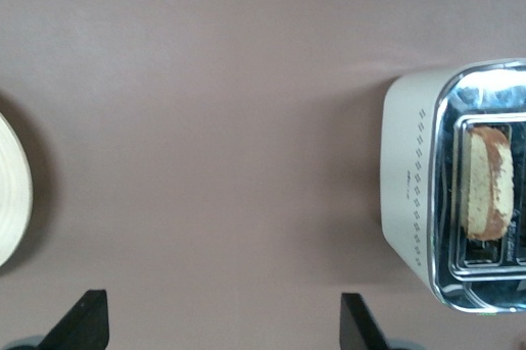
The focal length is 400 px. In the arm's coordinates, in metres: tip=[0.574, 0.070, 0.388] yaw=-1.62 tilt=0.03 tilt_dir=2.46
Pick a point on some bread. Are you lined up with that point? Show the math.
Bread: pixel (486, 179)
Going straight down, the gripper lands at: (247, 162)
Error right in the image ~ 0.218 m
Error up in the image ~ 0.012 m, after correcting for the viewing angle (in raw pixels, the point is below the landing spot)
Image right, in the arm's axes = (cos(yaw), sin(yaw)) = (cos(-1.62), sin(-1.62)) = (-0.049, -0.999)
Image up, in the arm's axes = (-sin(yaw), cos(yaw)) = (0.999, -0.049)
Move = error right * image right + error up * image up = 0.218 * (-0.049, -0.999) + 0.012 * (0.999, -0.049) = (0.001, -0.218) m
Target = tip + move = (0.574, 0.070) + (0.001, -0.218) = (0.575, -0.148) m
Distance to move = sqrt(0.001**2 + (-0.218)**2) = 0.218 m
Lined up (within 0.02 m)? 0.218 >= 0.02, so no
